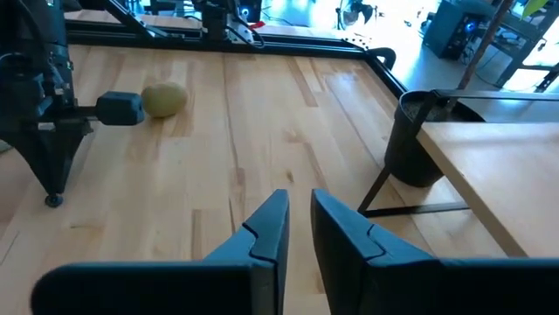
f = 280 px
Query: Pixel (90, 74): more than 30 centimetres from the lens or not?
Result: Yes.
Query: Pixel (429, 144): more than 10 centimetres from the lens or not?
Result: Yes.
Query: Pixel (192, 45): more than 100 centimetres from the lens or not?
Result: No.
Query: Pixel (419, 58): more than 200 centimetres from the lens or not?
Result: Yes.
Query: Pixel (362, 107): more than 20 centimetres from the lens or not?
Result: Yes.
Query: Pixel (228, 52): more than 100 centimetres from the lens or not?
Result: No.
